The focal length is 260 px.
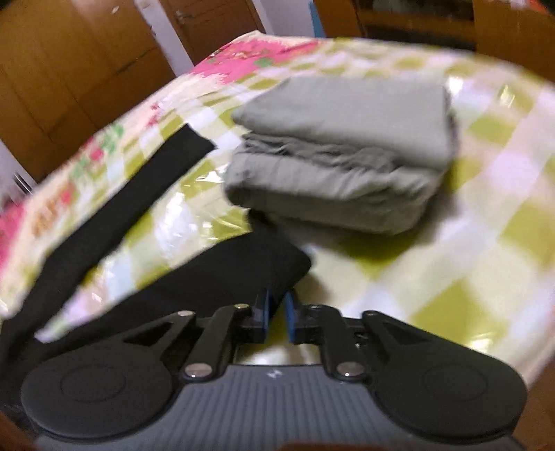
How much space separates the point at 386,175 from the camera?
15.4 cm

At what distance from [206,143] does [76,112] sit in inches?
81.52

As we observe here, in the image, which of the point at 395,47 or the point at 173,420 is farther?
the point at 395,47

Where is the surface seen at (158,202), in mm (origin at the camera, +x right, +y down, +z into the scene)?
(-170, -46, 343)

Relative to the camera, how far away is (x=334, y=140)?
17.4cm

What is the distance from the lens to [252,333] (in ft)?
0.301

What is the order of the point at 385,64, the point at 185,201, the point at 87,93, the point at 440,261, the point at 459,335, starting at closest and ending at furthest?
the point at 459,335 → the point at 440,261 → the point at 185,201 → the point at 385,64 → the point at 87,93

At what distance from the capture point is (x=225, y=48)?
1023 millimetres

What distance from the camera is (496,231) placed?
15.7 centimetres

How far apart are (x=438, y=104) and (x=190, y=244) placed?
0.302m

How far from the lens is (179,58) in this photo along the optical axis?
2015 millimetres

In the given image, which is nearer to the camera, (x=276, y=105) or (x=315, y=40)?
(x=276, y=105)

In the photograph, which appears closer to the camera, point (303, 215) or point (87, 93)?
point (303, 215)

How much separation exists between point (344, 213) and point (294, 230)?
0.071 metres

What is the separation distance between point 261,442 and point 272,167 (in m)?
0.184

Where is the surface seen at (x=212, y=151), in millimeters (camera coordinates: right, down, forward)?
(-95, -124, 361)

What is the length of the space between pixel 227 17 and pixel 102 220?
8.786 ft

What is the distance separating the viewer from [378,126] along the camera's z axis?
17.0 cm

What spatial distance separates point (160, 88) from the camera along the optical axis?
1759mm

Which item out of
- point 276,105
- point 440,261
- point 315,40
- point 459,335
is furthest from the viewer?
point 315,40

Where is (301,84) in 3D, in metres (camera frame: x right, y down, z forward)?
(0.031, -0.184, 0.278)

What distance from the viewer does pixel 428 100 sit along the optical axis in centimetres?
19.6

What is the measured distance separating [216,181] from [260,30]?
111.07 inches
